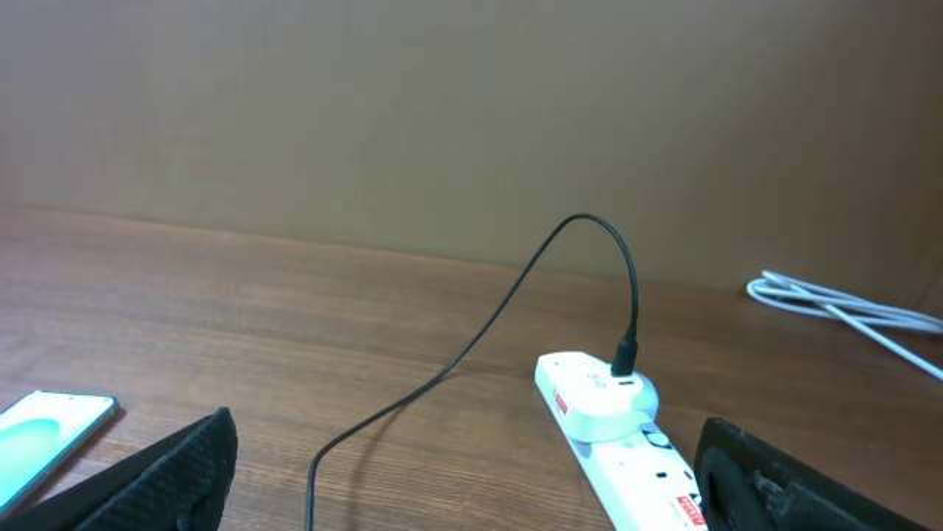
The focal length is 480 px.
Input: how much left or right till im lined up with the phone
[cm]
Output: left: 28.6 cm
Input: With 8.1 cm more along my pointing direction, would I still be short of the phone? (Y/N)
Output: Y
